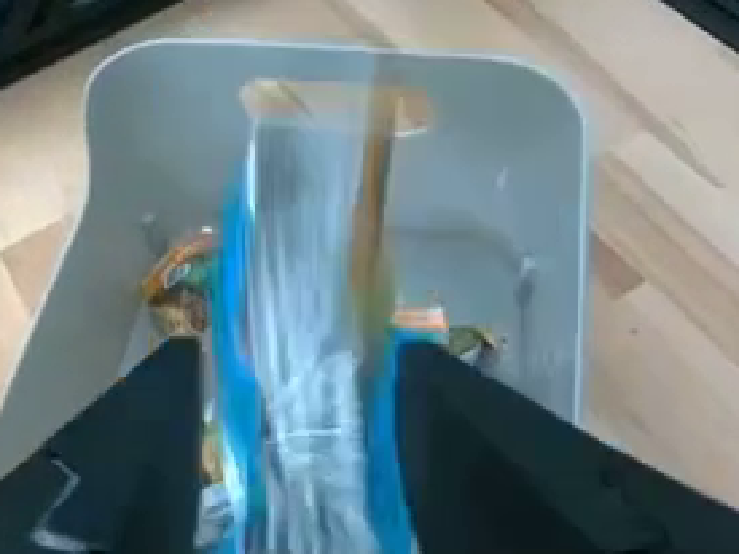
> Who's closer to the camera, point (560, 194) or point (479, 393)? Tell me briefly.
I'd say point (479, 393).
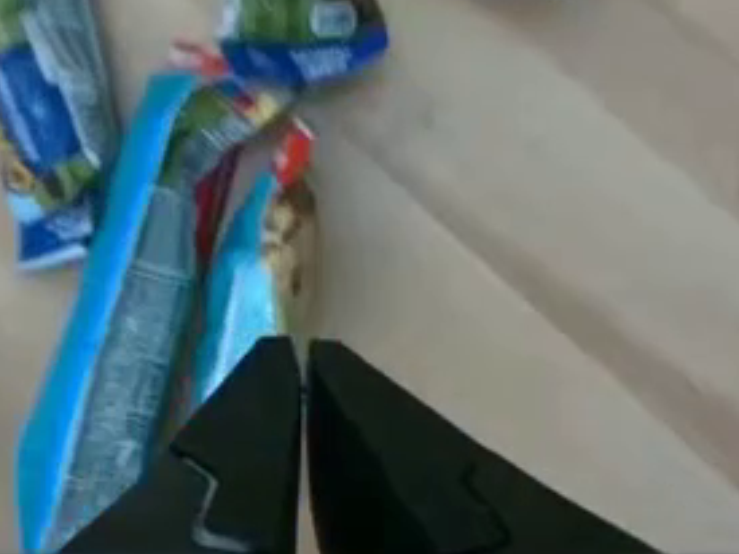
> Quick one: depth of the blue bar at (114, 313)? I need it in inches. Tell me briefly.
It's about 7.3 inches away.
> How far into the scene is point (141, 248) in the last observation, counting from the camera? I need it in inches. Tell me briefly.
7.3 inches or so.
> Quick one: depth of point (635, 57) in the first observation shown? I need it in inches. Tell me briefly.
About 13.6 inches from the camera.
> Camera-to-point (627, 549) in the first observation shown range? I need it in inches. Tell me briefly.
Its depth is about 2.5 inches.
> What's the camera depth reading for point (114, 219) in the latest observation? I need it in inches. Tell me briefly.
I'd estimate 7.3 inches.
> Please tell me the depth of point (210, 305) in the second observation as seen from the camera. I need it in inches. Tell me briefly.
Approximately 7.7 inches.
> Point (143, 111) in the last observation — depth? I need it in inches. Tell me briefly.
It's about 7.4 inches away.
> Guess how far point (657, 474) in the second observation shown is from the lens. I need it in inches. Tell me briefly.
The depth is 8.6 inches.
